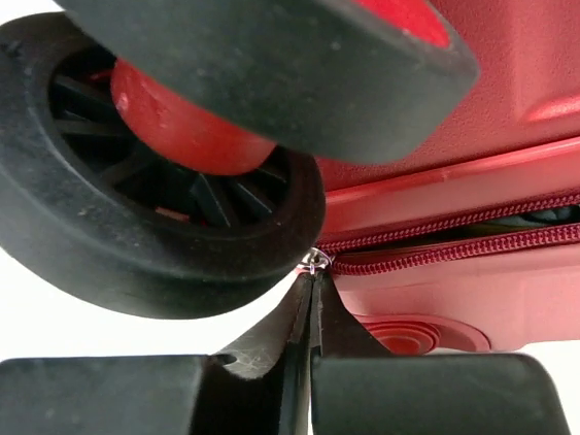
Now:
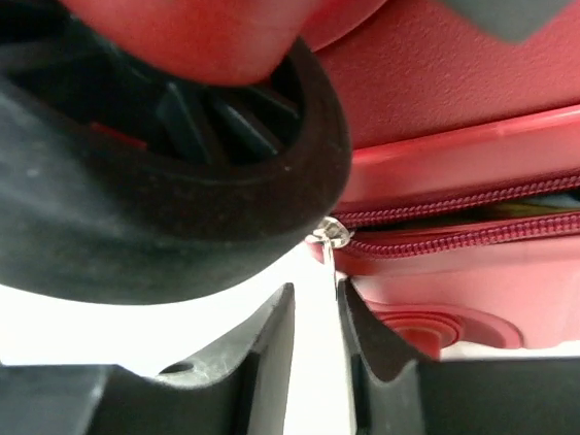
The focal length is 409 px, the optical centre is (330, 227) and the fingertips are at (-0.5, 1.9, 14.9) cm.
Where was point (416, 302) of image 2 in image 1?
[395, 313]
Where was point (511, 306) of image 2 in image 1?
[476, 314]
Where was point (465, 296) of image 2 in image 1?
[436, 306]
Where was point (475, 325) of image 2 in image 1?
[448, 332]
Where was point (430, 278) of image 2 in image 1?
[404, 292]
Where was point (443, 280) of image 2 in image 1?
[416, 293]
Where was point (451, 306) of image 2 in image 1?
[425, 316]
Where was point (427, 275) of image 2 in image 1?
[400, 289]
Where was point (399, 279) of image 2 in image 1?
[377, 293]
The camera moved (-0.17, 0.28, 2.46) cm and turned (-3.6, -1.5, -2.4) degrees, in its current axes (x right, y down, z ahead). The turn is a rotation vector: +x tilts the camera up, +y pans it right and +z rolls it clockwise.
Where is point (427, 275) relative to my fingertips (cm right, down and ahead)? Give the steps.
Same point in image 1: (400, 289)
Lens distortion: small
Without the rotation = (400, 289) rotated by (3.6, 1.5, 2.4) degrees = (408, 266)
Parallax in x = 408 - 427 = -19 px
Pixels from centre = 408 - 330 = 78 px
Depth = (focal length * move right - pixels from centre * move ahead) / parallax = (409 * (-0.17) - 78 * 2.46) / (-19) = (-69.53 - 191.88) / (-19) = -261.41 / (-19) = 13.8 cm
Right of the camera = (x - centre x) * depth / focal length = (427 - 330) * 13.8 / 409 = 3.3 cm
Down from the camera = (y - centre y) * depth / focal length = (275 - 227) * 13.8 / 409 = 1.6 cm
From the fingertips = (right, down, depth) - fingertips = (3.3, 1.6, 13.8) - (-0.5, 1.9, 14.9) = (3.8, -0.3, -1.1) cm
Between the fingers? maybe
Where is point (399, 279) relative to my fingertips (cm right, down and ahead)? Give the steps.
Same point in image 1: (377, 293)
Lens distortion: small
Without the rotation = (377, 293) rotated by (3.6, 1.5, 2.4) degrees = (385, 269)
Parallax in x = 385 - 399 = -14 px
Pixels from centre = 385 - 330 = 55 px
Depth = (focal length * move right - pixels from centre * move ahead) / parallax = (409 * (-0.17) - 55 * 2.46) / (-14) = (-69.53 - 135.3) / (-14) = -204.83 / (-14) = 14.6 cm
Right of the camera = (x - centre x) * depth / focal length = (399 - 330) * 14.6 / 409 = 2.5 cm
Down from the camera = (y - centre y) * depth / focal length = (279 - 227) * 14.6 / 409 = 1.9 cm
From the fingertips = (right, down, depth) - fingertips = (2.5, 1.9, 14.6) - (-0.5, 1.9, 14.9) = (3.0, 0.0, -0.3) cm
Between the fingers? maybe
